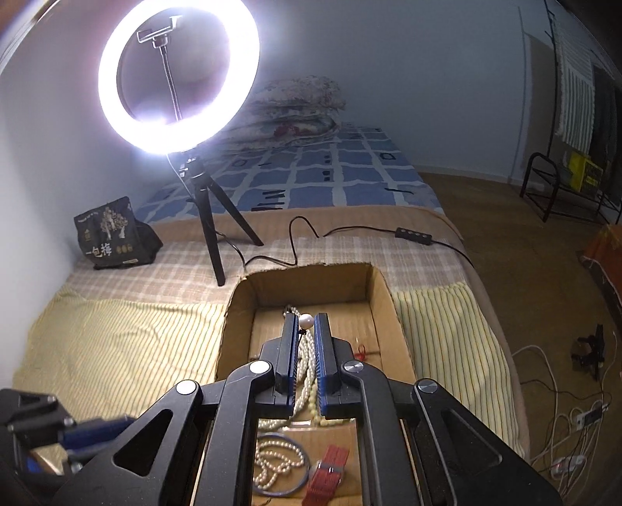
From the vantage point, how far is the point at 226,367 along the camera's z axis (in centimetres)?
21.2

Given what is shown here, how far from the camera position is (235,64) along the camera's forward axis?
20.6 cm

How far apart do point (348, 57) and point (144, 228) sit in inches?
55.83

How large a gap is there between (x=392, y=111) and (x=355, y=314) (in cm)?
144.7

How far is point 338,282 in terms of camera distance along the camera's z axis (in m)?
0.296

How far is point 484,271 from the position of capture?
0.758m

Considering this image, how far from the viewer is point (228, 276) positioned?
0.389 m

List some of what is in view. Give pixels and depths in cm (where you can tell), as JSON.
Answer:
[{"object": "blue bangle", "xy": [280, 463]}, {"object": "shallow cardboard box", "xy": [307, 282], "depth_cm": 29.7}, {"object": "black snack bag", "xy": [113, 238], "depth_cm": 40.2}, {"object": "black tripod", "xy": [212, 234], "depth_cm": 35.7}, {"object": "red watch", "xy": [329, 471]}, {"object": "white pearl necklace", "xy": [307, 374]}]

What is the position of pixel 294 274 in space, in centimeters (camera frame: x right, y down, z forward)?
(-1.4, 2.0, 29.1)

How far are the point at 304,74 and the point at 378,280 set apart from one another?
1434 millimetres

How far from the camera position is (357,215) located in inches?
19.02

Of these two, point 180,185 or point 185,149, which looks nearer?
point 185,149

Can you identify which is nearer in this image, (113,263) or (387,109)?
(113,263)

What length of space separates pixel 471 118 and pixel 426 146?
42.3cm

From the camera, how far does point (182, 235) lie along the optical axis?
501mm

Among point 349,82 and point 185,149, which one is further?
point 349,82

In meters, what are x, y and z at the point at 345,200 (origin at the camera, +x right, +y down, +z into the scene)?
(0.095, -0.141, 0.563)

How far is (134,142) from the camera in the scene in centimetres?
26.4
